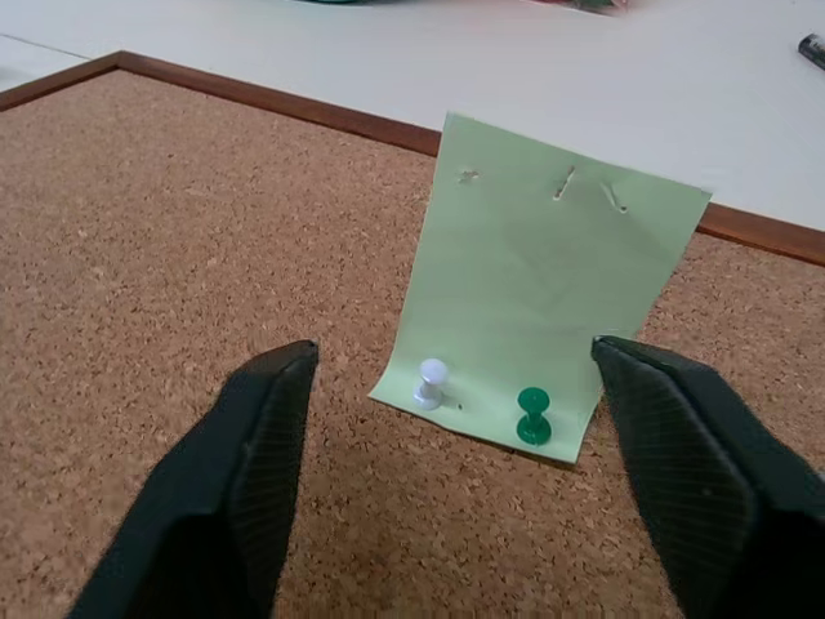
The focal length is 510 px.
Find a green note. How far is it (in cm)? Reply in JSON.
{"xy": [540, 311], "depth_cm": 11.4}
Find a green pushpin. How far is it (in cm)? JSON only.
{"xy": [535, 415], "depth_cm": 11.3}
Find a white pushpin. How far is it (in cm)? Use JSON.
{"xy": [431, 381], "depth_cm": 11.7}
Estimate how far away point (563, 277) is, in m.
0.109
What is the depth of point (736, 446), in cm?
6.3
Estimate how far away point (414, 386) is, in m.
0.128
